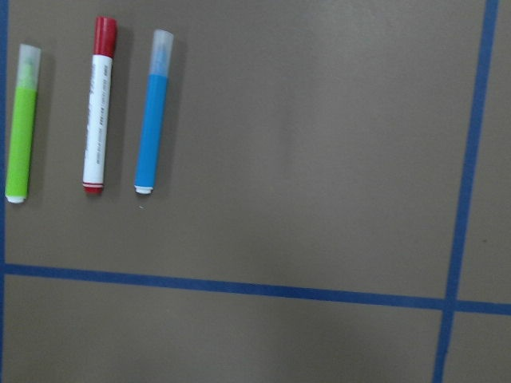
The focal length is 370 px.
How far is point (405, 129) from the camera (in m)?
0.310
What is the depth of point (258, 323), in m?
0.331
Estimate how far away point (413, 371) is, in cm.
33.0
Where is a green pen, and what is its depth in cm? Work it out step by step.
Position in the image: (25, 95)
Edge pixels: (15, 203), (30, 45)
Size in pixels = √((30 − 15)² + (203 − 45)²) = 159 px
Actual size ≈ 13.6 cm
Depth = focal length × actual size ÷ size in pixels = 370 × 13.6 ÷ 159 = 31.6 cm
